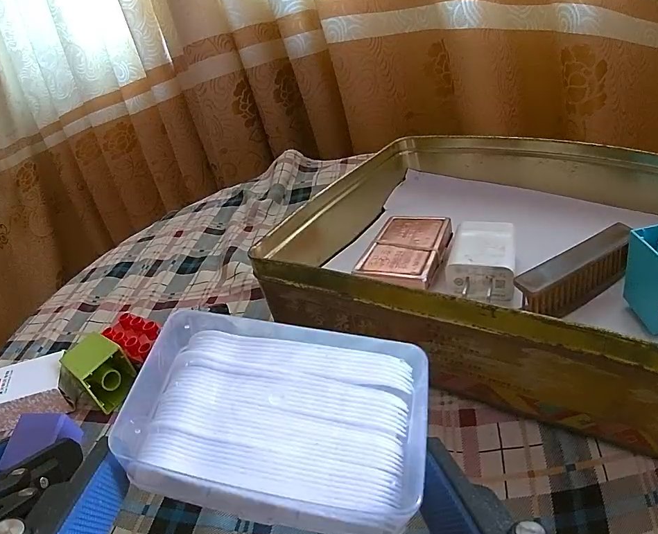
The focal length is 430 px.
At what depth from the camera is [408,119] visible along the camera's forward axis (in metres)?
0.550

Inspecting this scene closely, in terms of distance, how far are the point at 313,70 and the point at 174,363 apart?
535 mm

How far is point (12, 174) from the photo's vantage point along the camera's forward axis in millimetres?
956

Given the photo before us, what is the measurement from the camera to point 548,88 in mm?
429

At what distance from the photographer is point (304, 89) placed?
0.575 meters

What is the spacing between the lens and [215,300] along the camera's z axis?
294 millimetres

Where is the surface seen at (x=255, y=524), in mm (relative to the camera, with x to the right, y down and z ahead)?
(-27, 101, 143)

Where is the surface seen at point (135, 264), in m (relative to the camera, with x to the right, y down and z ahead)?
(-0.177, -0.005, 0.364)

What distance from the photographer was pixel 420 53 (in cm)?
49.9

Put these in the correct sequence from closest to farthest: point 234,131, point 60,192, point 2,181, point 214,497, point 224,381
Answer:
point 214,497, point 224,381, point 234,131, point 2,181, point 60,192

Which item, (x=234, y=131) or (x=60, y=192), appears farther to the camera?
(x=60, y=192)

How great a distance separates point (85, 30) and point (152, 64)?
25.1 centimetres

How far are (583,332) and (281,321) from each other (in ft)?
0.519

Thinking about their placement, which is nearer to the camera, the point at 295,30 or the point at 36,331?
the point at 36,331

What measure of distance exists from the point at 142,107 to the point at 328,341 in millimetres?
800

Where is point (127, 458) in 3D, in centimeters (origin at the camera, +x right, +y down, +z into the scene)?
(-4.9, 4.7, 8.9)

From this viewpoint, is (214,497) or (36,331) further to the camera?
(36,331)

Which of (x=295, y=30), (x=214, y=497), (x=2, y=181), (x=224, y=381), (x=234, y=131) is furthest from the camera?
(x=2, y=181)

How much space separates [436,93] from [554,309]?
416mm

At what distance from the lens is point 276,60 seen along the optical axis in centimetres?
59.2

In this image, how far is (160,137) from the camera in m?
0.771

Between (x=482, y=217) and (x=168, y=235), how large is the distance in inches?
11.25

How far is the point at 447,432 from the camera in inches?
6.51
